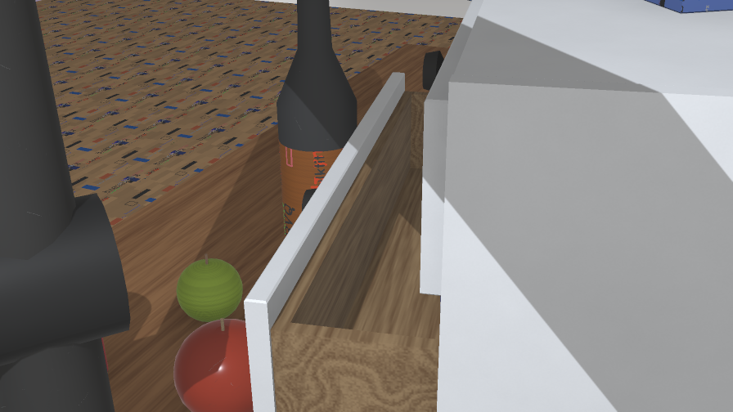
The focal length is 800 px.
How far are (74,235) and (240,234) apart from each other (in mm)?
489

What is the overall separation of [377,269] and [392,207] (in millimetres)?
101

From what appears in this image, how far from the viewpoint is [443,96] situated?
331mm

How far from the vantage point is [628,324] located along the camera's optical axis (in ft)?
1.097

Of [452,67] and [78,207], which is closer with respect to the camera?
[452,67]

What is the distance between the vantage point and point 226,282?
0.727 m

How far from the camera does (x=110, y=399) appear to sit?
48.9 centimetres

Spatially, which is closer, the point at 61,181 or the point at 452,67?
the point at 452,67

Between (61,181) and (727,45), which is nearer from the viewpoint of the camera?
(727,45)

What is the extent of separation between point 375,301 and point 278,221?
1.318 ft

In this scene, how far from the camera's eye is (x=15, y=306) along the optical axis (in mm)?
406

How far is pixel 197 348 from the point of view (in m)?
0.595

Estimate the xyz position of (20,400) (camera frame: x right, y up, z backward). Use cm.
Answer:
(-19.3, -10.9, -44.3)

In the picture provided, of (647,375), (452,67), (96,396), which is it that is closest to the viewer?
(647,375)

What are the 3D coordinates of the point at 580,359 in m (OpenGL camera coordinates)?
(0.093, -0.067, -0.346)

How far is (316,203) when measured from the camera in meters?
0.489

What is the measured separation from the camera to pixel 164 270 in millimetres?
838

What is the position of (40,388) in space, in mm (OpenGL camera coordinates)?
(-180, -101, -440)

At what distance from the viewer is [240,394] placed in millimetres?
587

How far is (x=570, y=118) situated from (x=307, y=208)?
216 mm

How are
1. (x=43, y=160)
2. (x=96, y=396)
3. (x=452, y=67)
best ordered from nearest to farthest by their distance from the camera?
(x=452, y=67)
(x=43, y=160)
(x=96, y=396)

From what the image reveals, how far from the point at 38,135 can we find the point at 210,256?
1.553 ft

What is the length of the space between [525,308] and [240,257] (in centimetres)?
56.1
